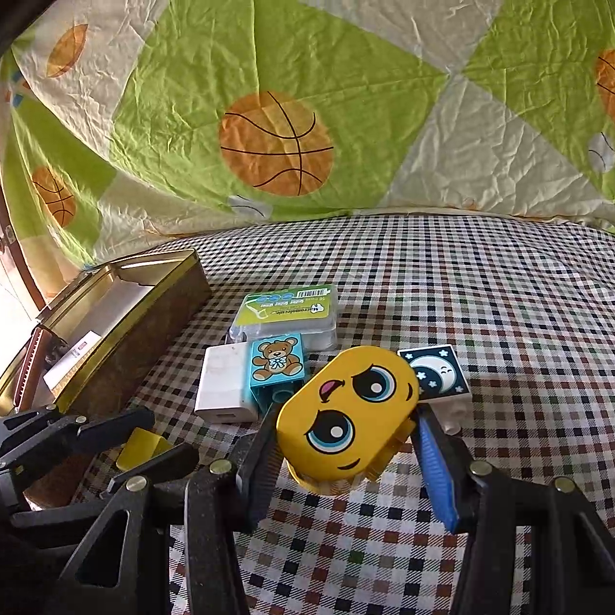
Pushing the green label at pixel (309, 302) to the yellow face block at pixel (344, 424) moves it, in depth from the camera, closer
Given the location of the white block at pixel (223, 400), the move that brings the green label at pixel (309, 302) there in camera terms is 4cm left, 6cm down and 6cm back.
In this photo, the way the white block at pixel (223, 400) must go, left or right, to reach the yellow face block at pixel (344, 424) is right.
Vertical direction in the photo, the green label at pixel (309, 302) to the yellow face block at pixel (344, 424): down.
